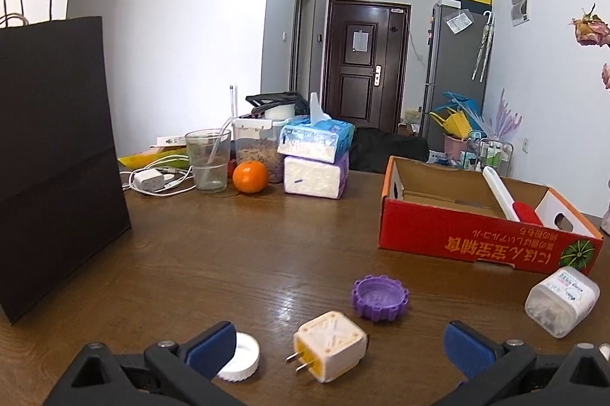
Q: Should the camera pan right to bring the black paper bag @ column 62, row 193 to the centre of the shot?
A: no
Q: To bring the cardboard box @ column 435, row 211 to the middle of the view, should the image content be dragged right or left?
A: left
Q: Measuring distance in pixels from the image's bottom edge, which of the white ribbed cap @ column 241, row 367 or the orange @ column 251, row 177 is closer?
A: the white ribbed cap
